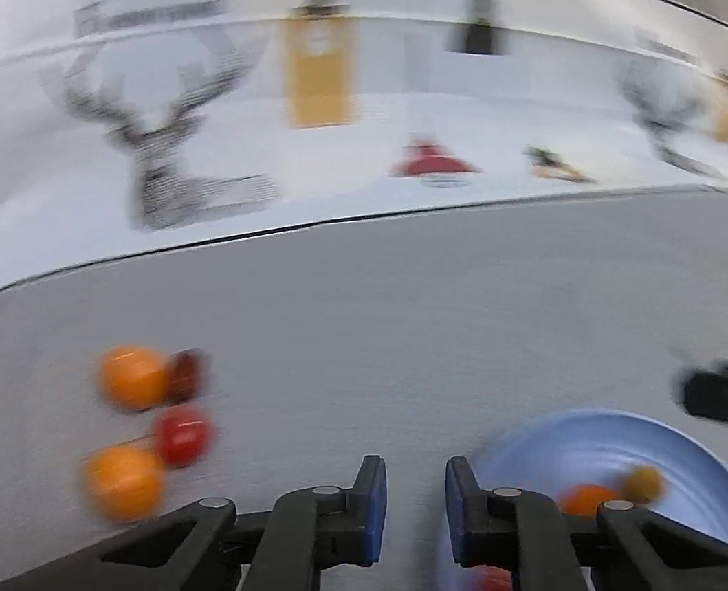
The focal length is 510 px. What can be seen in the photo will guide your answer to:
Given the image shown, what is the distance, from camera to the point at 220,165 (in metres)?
0.436

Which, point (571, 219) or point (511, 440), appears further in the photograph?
point (571, 219)

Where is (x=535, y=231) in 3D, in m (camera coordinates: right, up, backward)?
(0.148, 0.058, -0.428)

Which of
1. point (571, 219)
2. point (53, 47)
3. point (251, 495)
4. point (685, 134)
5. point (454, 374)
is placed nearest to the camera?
point (251, 495)

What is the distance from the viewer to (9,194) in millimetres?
373

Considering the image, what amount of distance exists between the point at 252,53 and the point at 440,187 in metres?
0.217

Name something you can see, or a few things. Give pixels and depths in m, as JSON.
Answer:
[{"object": "bright red fruit", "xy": [183, 434], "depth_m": 0.238}, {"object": "small red fruit", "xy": [494, 584], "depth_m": 0.192}, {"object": "orange fruit", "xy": [586, 498], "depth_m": 0.221}, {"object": "grey tablecloth", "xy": [434, 313], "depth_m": 0.346}, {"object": "yellowish-brown fruit", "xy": [644, 482], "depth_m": 0.236}, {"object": "dark red fruit", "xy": [187, 372], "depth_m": 0.274}]

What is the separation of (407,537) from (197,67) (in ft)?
1.356

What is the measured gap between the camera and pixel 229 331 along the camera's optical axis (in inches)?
12.51

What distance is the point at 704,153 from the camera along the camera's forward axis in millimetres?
616

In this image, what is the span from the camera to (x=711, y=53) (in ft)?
1.799

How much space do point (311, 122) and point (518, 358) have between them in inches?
11.41

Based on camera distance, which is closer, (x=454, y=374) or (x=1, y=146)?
(x=454, y=374)

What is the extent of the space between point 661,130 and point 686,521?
55.5 centimetres

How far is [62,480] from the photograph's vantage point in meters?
0.229

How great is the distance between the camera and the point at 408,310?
0.345 meters

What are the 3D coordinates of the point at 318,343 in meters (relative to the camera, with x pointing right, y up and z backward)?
(-0.028, -0.029, -0.317)

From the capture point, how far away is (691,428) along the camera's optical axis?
0.288 m
